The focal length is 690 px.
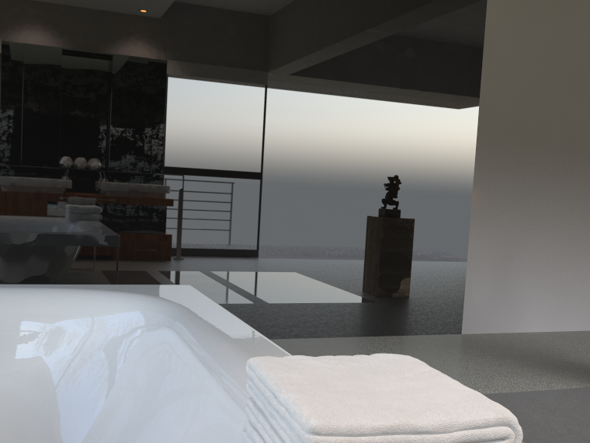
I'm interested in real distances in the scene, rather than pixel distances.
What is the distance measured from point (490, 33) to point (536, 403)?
2.48 metres

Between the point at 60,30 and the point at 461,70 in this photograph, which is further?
the point at 461,70

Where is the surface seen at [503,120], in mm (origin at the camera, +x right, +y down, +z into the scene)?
(1376, -663, 4572)

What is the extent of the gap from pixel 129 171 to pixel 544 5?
2.95 meters

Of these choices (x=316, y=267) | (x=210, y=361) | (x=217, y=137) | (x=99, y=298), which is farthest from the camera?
(x=316, y=267)

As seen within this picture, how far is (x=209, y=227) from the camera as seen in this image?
3909 millimetres

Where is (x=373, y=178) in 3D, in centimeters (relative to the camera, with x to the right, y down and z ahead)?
(49, -27, 426)

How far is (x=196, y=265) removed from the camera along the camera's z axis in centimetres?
389

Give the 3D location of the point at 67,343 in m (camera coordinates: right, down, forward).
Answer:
(-0.77, 0.41, 2.31)

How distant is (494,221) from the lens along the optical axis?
15.1 feet

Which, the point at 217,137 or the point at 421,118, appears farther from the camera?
the point at 421,118

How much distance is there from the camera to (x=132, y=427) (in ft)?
6.52

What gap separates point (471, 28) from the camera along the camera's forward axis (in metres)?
4.44

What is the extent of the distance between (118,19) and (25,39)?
0.48m

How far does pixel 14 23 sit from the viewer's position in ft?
11.4

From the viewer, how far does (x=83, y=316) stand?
2.34m

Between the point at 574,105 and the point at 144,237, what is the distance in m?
3.06

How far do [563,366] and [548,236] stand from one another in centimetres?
121

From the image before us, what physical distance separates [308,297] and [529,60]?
7.12ft

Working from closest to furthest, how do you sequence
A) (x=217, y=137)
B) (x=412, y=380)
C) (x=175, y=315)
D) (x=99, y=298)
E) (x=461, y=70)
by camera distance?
(x=412, y=380) < (x=175, y=315) < (x=99, y=298) < (x=217, y=137) < (x=461, y=70)

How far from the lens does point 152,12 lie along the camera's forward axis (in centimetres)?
372

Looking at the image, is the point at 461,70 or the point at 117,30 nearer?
the point at 117,30

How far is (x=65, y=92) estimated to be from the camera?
3.59 m
